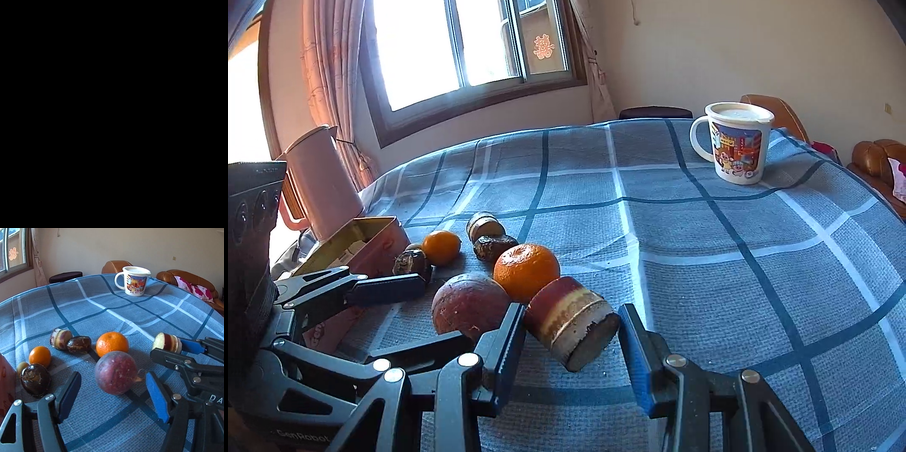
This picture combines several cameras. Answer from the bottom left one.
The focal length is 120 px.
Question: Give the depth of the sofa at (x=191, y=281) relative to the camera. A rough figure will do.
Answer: The depth is 2056 mm.

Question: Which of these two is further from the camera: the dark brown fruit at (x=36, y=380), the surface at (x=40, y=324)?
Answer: The surface at (x=40, y=324).

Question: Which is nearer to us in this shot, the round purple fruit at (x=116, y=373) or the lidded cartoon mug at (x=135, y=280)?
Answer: Going with the round purple fruit.

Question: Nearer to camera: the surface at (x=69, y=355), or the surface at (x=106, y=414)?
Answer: The surface at (x=106, y=414) is nearer.

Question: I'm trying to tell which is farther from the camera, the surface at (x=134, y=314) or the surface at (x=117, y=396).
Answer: I think the surface at (x=134, y=314).

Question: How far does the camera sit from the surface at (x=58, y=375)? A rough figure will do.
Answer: About 152 mm.

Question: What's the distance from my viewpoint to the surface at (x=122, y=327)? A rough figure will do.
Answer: Depth: 240 mm.

